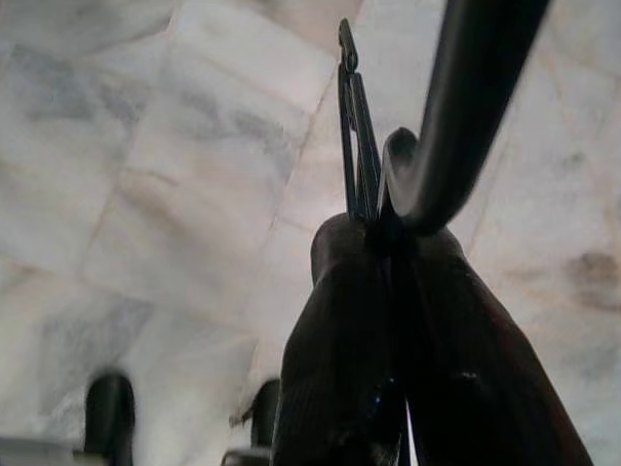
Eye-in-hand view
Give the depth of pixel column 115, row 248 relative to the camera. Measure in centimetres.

Around 67.9 centimetres.

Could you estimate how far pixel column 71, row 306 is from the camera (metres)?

Roughly 0.667 metres from the viewpoint.

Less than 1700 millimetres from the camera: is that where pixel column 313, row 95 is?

yes

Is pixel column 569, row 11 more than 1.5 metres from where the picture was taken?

no

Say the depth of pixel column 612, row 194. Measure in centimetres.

Its depth is about 69.4 centimetres.

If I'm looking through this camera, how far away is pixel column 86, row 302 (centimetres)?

Looks like 66.8 centimetres.

